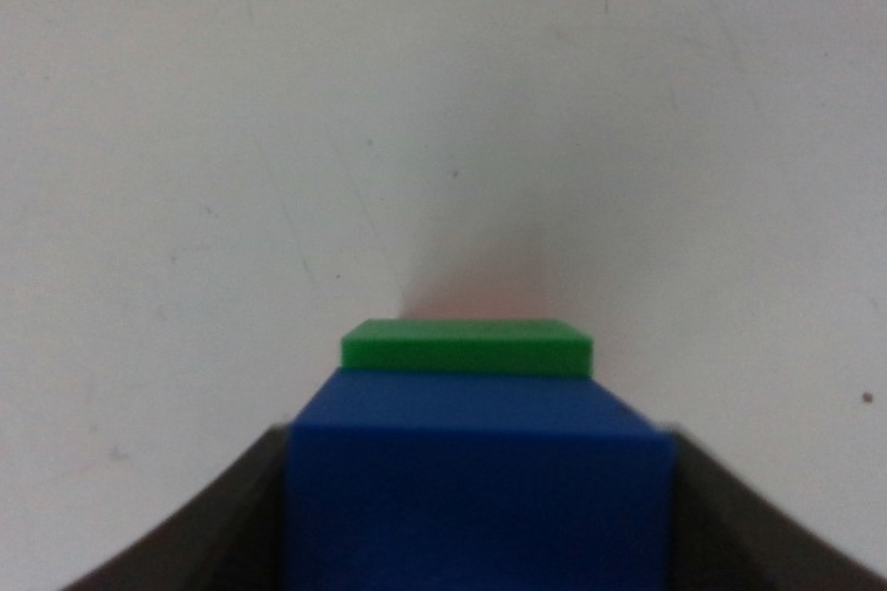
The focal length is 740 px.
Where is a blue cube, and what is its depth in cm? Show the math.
Pixel: (479, 481)
Edge pixels: (286, 480), (669, 480)
Apparent size = 669 − 286 = 383 px
Real size ≈ 5.3 cm
Depth = focal length × real size / apparent size = 740 × 5.3 / 383 = 10.2 cm
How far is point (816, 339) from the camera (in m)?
0.24
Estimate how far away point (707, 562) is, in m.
0.09
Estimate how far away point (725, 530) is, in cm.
8.7
